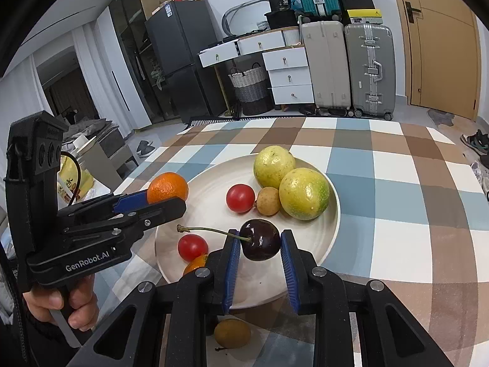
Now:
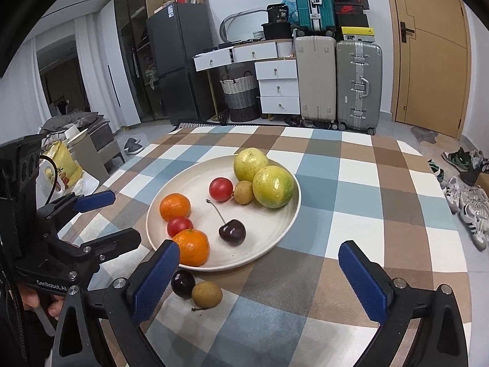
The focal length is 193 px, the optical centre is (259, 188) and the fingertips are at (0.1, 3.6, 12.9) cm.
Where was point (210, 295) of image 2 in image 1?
[236, 333]
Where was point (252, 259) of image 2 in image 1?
[285, 291]
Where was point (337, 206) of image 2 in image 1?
[378, 211]
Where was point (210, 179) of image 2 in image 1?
[227, 186]
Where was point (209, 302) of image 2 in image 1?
[236, 341]
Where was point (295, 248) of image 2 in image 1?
[334, 269]
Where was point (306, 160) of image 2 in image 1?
[335, 155]
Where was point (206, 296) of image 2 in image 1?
[231, 334]
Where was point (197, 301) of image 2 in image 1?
[221, 340]
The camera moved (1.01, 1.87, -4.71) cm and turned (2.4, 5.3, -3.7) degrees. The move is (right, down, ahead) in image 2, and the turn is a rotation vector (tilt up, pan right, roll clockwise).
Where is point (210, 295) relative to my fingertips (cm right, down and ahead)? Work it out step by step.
In image 1: (236, 333)
Lens distortion: too large to triangulate
Depth by eye ≈ 15.6 cm
Right of the camera ≈ -4.6 cm
Down from the camera ≈ 9.9 cm
From the fingertips = (right, down, depth) - fingertips = (-4.6, 9.9, 15.6) - (0.1, 3.6, 12.9) = (-4.7, 6.3, 2.7) cm
Is that point where the fingertips would close? no
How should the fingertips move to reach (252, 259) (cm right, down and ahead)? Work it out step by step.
In image 1: (285, 291)
Lens distortion: too large to triangulate
Depth by eye ≈ 18.0 cm
Right of the camera ≈ -0.7 cm
Down from the camera ≈ 6.9 cm
From the fingertips = (right, down, depth) - fingertips = (-0.7, 6.9, 18.0) - (0.1, 3.6, 12.9) = (-0.8, 3.3, 5.1) cm
Is that point where the fingertips would close? no
